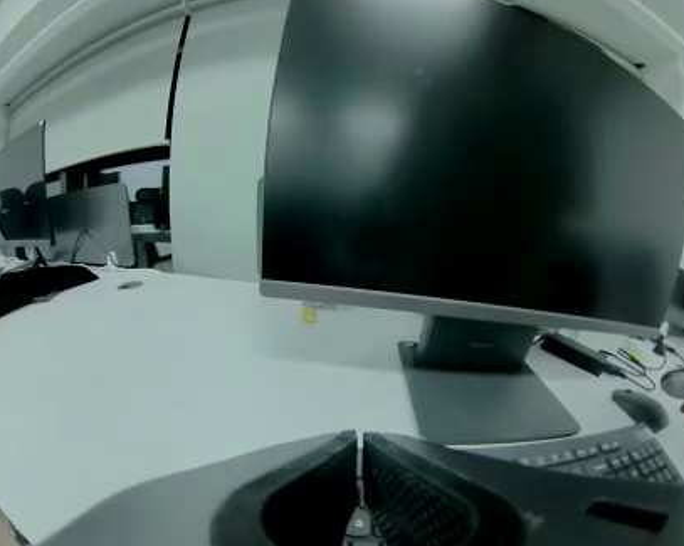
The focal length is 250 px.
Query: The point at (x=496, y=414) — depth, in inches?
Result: ~9.0 inches.
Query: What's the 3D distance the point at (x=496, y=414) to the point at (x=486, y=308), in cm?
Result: ~13.0 centimetres.
